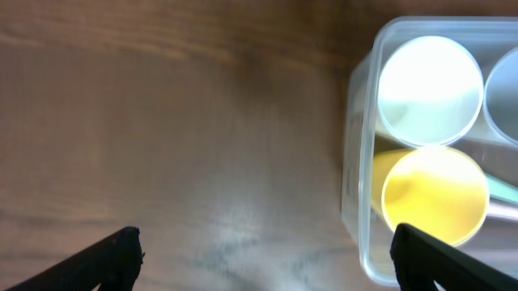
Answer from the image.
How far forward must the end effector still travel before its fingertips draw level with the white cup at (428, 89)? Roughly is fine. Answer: Close to 12 cm.
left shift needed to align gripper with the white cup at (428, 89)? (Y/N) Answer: N
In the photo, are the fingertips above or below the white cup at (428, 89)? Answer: In the photo, the fingertips are below the white cup at (428, 89).
